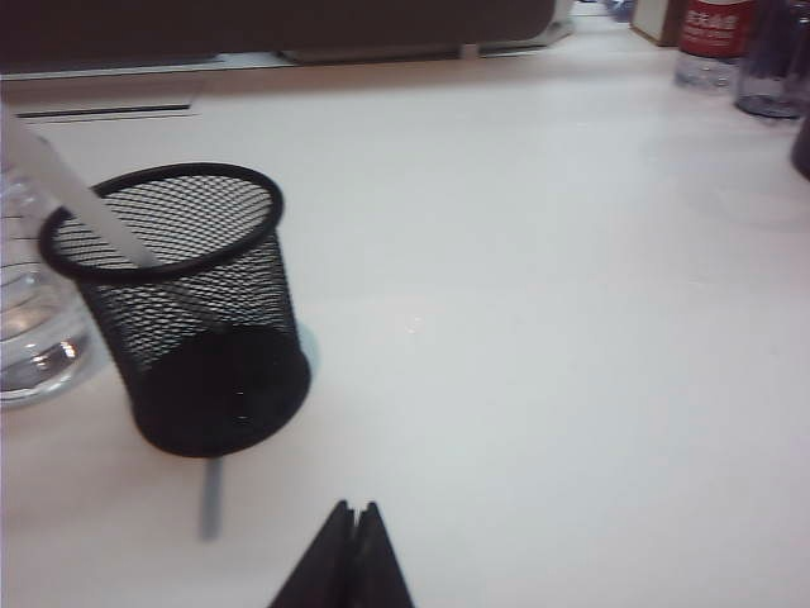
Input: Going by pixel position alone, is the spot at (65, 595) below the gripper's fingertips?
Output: yes
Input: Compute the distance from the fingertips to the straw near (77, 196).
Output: roughly 11.2 cm
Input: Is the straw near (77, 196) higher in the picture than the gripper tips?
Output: yes
